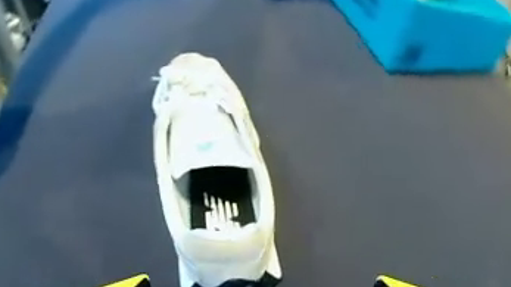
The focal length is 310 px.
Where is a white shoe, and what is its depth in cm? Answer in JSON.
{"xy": [215, 189], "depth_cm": 28.8}
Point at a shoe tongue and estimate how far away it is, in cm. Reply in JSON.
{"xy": [205, 139], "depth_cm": 24.3}
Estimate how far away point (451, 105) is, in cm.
44.0
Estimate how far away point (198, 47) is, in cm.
45.8
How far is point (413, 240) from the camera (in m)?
0.32
